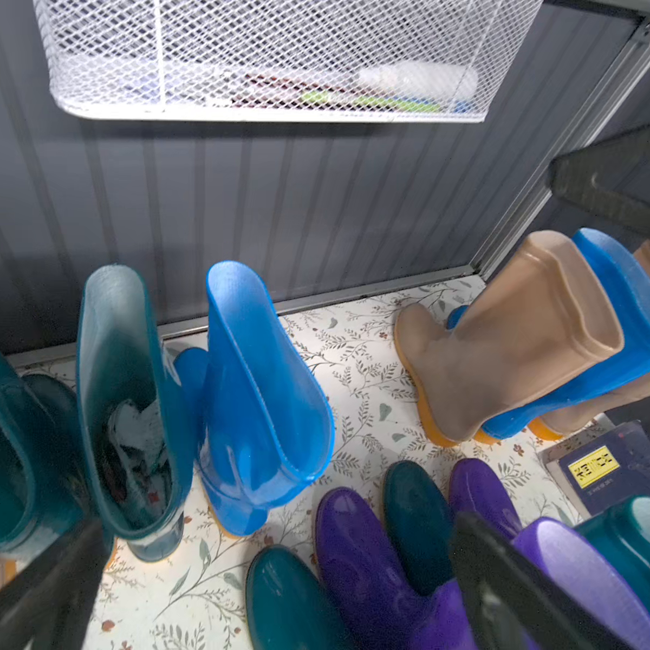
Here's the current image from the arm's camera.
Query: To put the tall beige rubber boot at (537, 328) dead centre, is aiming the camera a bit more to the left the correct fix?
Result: no
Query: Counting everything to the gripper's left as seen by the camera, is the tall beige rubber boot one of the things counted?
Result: no
